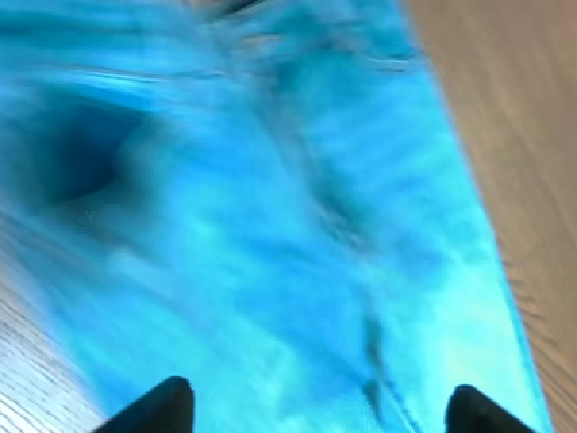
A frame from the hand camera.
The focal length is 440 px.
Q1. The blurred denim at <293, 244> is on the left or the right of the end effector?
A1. left

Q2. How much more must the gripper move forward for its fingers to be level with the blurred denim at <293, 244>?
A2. 26.8cm

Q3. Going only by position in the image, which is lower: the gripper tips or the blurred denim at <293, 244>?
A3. the gripper tips

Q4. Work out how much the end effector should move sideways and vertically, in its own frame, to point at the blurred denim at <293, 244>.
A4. left: 2.5cm, down: 9.4cm

